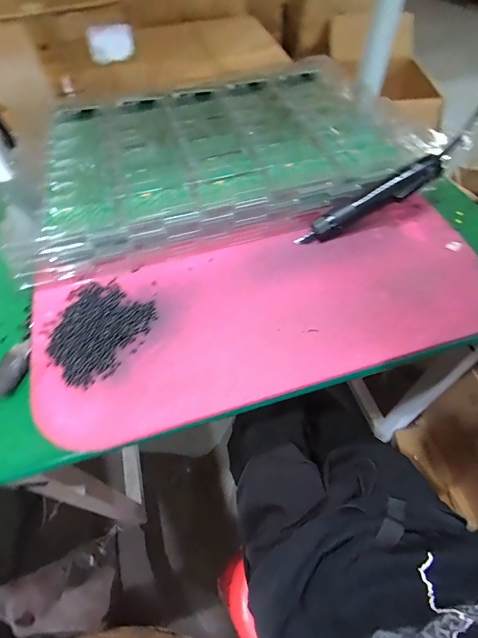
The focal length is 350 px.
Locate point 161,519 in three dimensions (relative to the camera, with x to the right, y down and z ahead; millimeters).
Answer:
(-226, 582, 1005)

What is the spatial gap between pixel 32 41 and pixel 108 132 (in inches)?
22.64

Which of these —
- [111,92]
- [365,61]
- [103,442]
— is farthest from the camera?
[111,92]

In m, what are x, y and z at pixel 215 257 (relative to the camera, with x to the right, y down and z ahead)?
(-0.034, -0.090, 0.505)

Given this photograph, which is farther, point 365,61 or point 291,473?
point 365,61

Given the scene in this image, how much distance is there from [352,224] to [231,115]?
1.125 feet

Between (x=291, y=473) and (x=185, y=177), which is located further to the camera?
(x=185, y=177)

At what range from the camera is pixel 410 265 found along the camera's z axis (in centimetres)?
49.1

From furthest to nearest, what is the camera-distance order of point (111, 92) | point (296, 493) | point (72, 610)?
1. point (111, 92)
2. point (72, 610)
3. point (296, 493)

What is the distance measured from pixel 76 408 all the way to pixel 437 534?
0.454 meters

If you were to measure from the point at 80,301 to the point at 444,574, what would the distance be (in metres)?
0.510

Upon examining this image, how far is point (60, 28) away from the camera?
0.919 m

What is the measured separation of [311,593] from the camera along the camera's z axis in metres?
0.386

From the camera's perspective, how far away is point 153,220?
0.480 meters

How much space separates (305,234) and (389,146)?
205mm

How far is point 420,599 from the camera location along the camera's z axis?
34.0cm

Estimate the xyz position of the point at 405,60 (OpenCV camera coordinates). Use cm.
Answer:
(91.3, -141.4, 189.4)

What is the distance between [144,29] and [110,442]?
43.69 inches

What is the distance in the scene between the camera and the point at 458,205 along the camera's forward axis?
1.791 feet

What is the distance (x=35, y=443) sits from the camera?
0.377 meters

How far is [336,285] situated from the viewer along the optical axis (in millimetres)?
477

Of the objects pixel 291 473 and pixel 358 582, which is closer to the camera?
pixel 358 582

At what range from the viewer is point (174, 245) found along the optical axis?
1.660 ft
